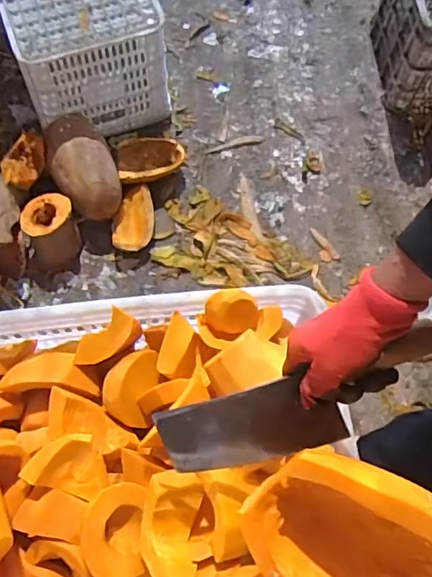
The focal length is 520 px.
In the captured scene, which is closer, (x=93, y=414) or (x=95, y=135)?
(x=93, y=414)

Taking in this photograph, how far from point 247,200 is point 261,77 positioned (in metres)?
0.384

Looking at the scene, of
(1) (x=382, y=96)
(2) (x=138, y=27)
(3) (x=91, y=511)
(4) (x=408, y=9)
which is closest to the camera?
(3) (x=91, y=511)

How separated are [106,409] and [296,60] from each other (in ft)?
4.034

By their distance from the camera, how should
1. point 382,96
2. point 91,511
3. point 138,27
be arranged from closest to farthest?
point 91,511 → point 138,27 → point 382,96

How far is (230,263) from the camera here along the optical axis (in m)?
1.243

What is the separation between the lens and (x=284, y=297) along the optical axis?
64.4 centimetres

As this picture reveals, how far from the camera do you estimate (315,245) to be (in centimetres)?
128.5

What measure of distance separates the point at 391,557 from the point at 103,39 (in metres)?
1.079

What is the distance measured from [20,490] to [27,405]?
10.2 centimetres

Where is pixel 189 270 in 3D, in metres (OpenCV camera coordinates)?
(-0.062, -0.041, 1.229)

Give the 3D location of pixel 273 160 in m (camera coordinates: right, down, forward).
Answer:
(0.145, -0.325, 1.376)

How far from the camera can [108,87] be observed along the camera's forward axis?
3.991ft

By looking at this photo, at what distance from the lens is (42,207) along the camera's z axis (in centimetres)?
115.0

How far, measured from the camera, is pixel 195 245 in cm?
125.3

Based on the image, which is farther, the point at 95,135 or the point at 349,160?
the point at 349,160

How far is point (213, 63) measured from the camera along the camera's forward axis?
4.796ft

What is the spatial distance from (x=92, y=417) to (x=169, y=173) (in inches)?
32.33

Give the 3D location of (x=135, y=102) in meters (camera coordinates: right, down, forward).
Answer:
(-0.198, -0.452, 1.301)

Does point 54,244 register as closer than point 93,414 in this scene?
No

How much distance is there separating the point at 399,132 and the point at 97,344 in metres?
1.133

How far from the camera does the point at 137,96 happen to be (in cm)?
129.1

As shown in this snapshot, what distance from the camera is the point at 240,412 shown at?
1.565 ft
